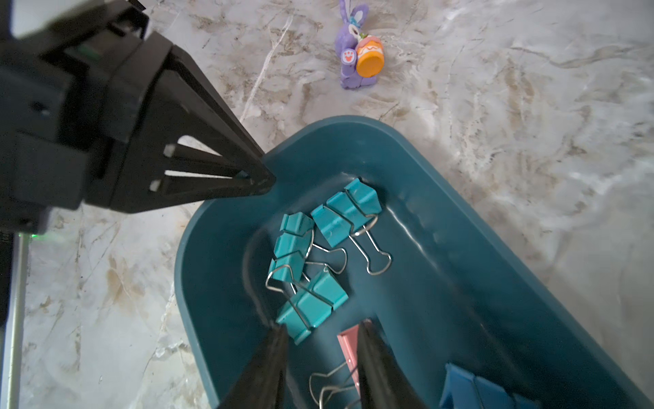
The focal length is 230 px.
the pink binder clip at (x=348, y=340) distance along gripper axis:
3.9 cm
end effector centering move for the pink binder clip at (x=348, y=340):
right: 1.7 cm / down: 6.1 cm
end effector centering move for the purple bunny toy at (x=357, y=56):
right: 3.0 cm / up: 10.6 cm
TCP to the purple bunny toy at (x=357, y=56) along tool axis:
17.8 cm
